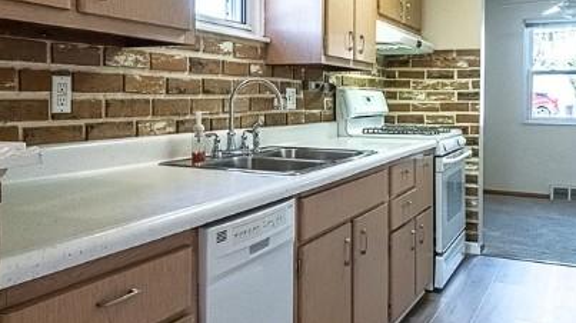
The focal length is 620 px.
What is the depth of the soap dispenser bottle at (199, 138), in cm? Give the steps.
Edges: (198, 111), (198, 164)
Actual span ~ 20.1 cm
Span in pixels = 164 - 111 = 53 px
Depth = focal length * actual span / span in pixels = 620 * 20.1 / 53 = 235.1 cm
